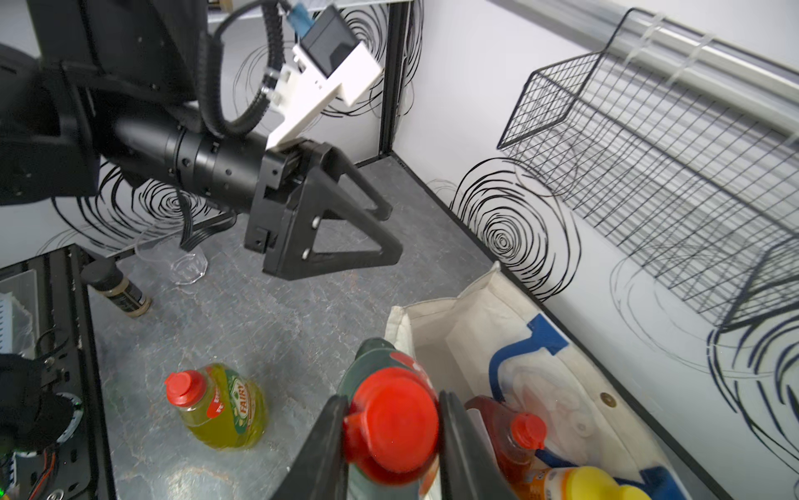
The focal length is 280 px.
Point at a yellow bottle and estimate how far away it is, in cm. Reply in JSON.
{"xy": [217, 400], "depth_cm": 29.6}
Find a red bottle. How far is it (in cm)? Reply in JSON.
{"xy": [517, 431], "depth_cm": 28.3}
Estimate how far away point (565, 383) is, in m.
0.309
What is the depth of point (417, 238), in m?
0.648
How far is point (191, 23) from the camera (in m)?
0.150
